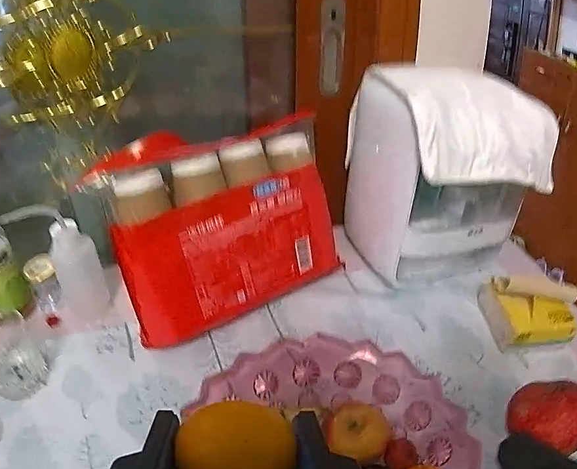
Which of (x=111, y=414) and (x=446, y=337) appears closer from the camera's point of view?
(x=111, y=414)

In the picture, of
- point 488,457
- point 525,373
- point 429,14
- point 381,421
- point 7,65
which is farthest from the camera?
point 429,14

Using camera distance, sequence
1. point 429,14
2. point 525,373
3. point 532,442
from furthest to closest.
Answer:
point 429,14 > point 525,373 > point 532,442

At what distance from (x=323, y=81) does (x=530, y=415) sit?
0.54m

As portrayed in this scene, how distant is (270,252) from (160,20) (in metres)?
0.34

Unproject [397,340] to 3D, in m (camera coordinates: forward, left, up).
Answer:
(0.490, -0.142, -0.128)

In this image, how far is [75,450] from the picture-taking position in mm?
329

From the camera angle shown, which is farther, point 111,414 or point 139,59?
point 139,59

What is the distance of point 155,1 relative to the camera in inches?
17.45

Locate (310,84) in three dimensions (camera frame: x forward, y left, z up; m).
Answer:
(0.566, -0.037, 0.222)

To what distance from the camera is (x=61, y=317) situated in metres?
0.48

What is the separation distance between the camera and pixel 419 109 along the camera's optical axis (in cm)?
40.7

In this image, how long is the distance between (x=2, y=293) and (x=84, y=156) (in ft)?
0.73

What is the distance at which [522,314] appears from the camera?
0.47 m

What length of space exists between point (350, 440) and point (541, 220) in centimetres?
206.6

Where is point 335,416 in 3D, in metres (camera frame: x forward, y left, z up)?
(0.337, -0.046, -0.161)

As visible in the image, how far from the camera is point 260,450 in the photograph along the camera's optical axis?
93 millimetres

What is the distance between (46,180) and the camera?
0.51 m

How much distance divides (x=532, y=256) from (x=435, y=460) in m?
2.06

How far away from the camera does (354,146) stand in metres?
0.55

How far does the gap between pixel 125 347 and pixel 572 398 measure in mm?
467

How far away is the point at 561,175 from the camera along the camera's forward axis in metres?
1.71

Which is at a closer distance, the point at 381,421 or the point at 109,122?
the point at 381,421
